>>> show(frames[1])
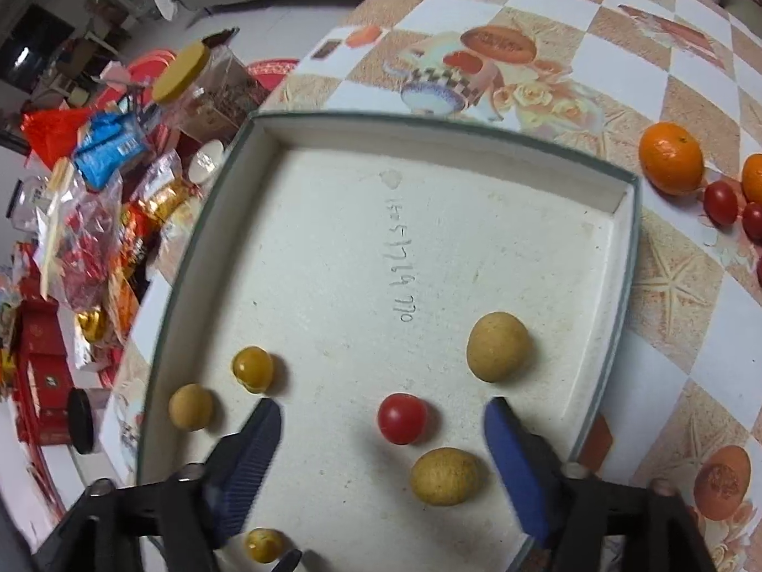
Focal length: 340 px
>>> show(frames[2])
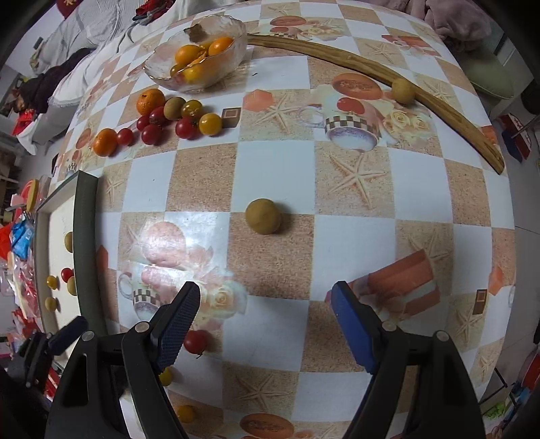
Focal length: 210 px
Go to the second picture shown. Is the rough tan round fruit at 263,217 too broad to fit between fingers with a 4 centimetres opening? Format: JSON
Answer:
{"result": false}
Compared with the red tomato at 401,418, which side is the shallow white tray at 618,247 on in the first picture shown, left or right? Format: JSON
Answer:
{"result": "right"}
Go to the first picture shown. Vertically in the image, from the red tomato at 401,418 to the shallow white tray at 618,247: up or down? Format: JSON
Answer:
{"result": "up"}
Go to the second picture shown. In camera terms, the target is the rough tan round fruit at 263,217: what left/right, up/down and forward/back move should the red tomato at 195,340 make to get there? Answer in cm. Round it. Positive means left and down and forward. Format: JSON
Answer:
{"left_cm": -5, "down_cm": -10, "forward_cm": -1}
